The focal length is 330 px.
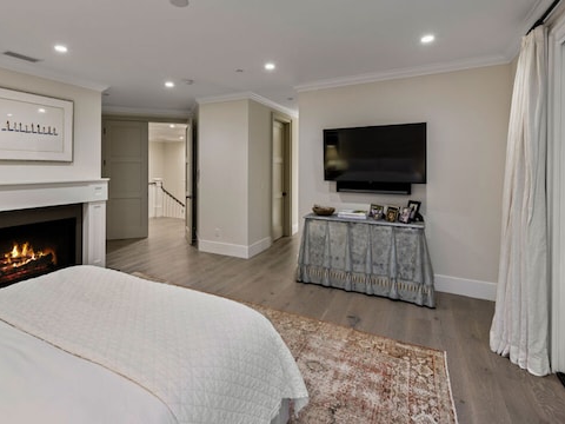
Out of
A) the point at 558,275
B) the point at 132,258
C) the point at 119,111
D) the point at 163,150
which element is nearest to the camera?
the point at 558,275

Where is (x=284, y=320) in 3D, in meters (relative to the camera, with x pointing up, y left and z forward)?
(-0.97, -0.01, 2.91)

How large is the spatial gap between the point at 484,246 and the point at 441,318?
1.00 m

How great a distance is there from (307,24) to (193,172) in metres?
3.83

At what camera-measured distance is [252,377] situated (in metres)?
1.30

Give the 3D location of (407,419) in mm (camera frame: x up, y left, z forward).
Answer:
(-1109, -662, 1795)

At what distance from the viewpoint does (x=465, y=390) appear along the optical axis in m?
2.08

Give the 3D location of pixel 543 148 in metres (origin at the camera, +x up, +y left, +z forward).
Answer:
(0.42, -1.71, 2.29)

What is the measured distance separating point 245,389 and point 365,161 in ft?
10.2

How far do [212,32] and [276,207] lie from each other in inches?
144

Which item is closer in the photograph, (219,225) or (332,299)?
(332,299)

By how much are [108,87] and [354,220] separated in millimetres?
3718

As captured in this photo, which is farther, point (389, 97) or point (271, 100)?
point (271, 100)

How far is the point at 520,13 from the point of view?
2.56 metres

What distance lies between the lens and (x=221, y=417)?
109 cm

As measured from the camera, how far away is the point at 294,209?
23.4 feet

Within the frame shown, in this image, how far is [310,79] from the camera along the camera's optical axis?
4067 millimetres

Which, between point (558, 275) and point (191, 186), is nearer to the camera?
point (558, 275)

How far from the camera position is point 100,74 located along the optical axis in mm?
3786

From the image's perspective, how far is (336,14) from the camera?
8.16ft

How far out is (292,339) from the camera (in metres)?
2.58

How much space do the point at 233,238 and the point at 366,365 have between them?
318 cm

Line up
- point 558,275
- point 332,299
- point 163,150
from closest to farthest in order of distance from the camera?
point 558,275 < point 332,299 < point 163,150
